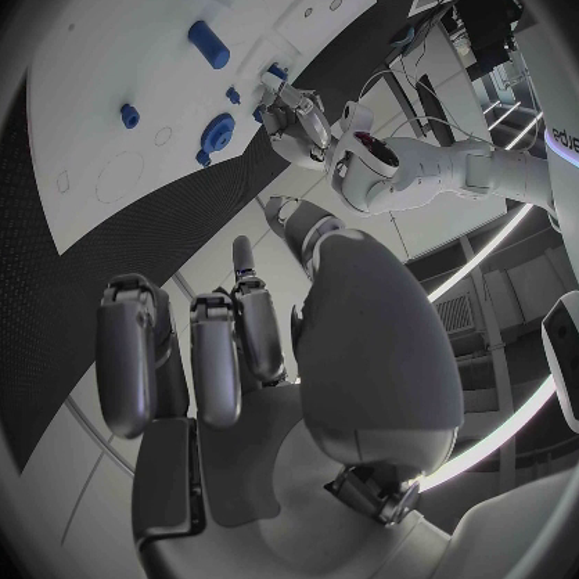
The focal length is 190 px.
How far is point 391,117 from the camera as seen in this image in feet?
3.380

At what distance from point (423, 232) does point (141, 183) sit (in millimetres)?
1792

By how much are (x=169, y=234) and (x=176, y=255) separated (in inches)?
9.05

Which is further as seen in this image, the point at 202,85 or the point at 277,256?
the point at 277,256

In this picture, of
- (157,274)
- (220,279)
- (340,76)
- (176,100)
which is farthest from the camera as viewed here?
(220,279)

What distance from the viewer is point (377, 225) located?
147.1 centimetres

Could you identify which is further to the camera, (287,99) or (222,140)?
(222,140)

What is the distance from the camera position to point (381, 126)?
1.105 metres

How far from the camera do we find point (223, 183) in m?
0.496

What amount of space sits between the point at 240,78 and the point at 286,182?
139.3 cm

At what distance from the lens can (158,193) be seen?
254 millimetres

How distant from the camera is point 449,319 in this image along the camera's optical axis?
2.009m

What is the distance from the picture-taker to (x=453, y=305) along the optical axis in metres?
2.041

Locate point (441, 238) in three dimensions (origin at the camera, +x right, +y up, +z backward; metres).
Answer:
(1.319, 0.338, -1.290)

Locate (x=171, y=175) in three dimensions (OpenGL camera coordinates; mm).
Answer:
(-189, 143, -241)

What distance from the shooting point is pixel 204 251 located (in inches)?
49.68

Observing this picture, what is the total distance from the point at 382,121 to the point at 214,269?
1.569 m
